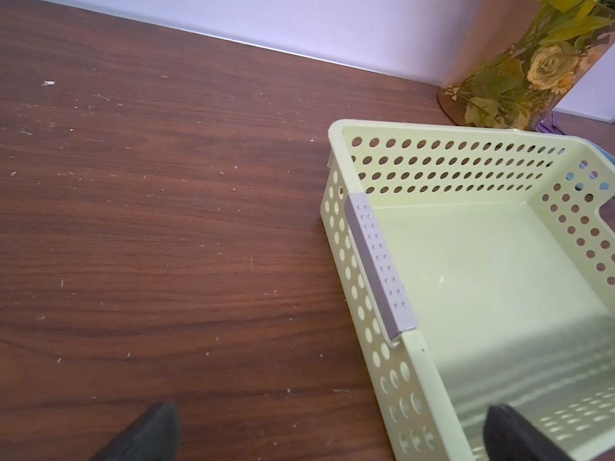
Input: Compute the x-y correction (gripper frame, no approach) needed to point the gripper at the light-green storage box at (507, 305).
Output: right by 6.2 inches; down by 3.5 inches
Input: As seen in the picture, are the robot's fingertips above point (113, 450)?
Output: yes
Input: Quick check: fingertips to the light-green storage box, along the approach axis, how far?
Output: 6.2 inches
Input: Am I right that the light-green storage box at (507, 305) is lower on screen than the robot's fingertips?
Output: no
